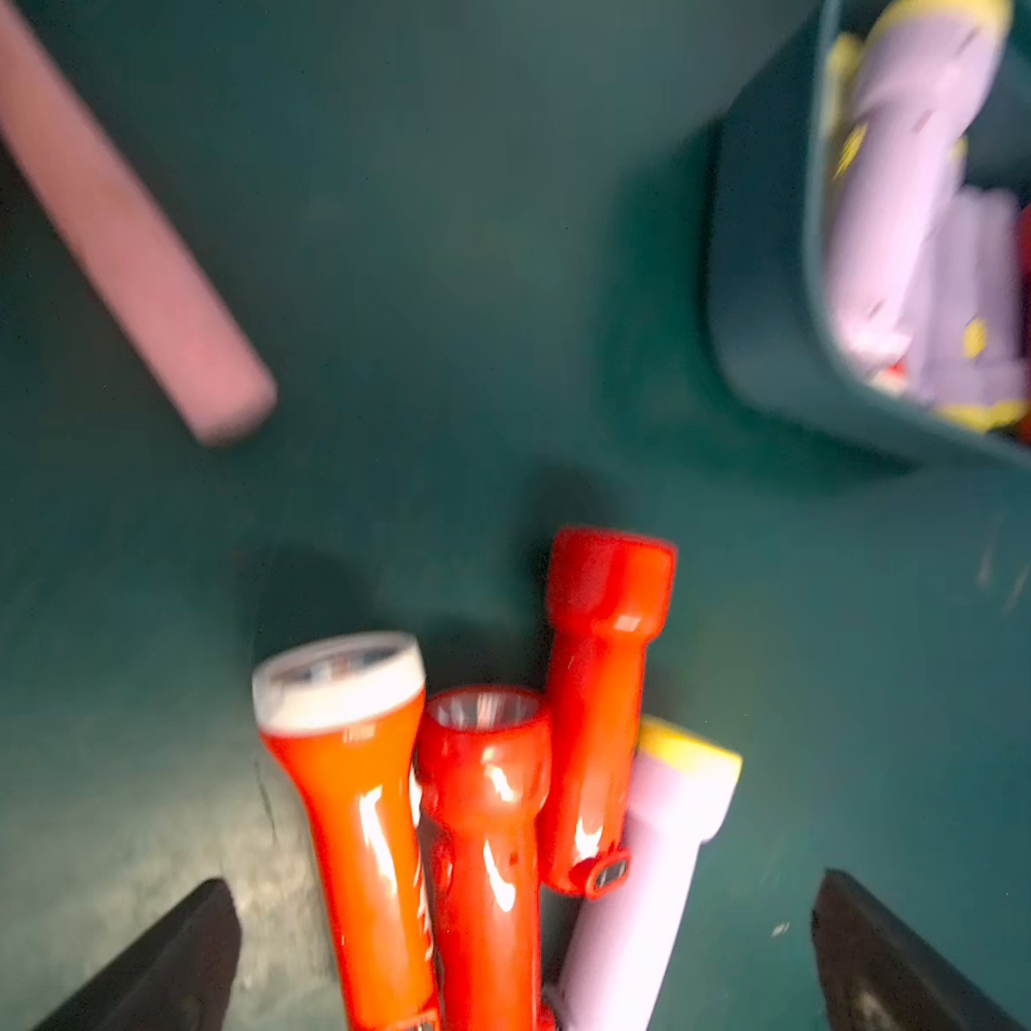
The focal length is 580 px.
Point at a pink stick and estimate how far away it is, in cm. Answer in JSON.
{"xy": [129, 252], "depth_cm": 15.0}
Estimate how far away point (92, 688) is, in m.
0.166
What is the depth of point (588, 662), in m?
0.201
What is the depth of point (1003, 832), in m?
0.405
